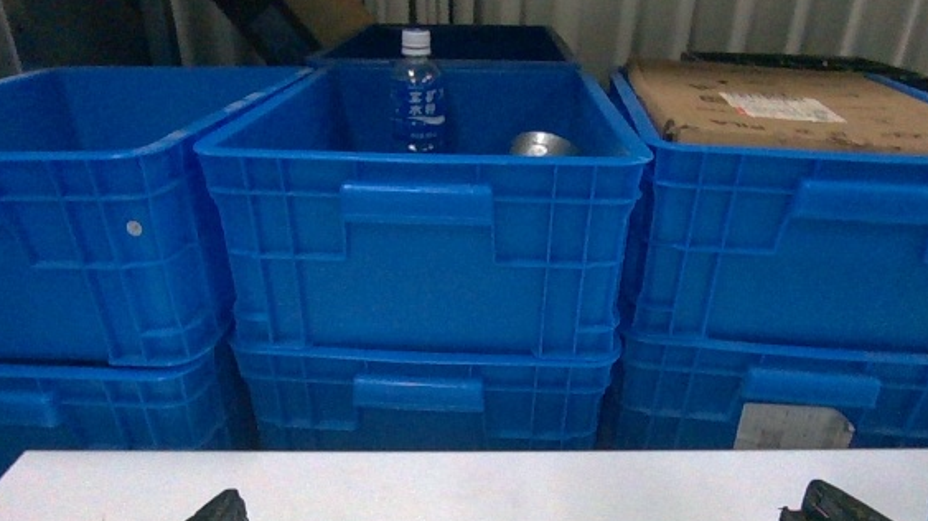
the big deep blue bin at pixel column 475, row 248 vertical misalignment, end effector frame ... down by 11.0 centimeters
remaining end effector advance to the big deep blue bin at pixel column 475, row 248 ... 37.0 centimeters
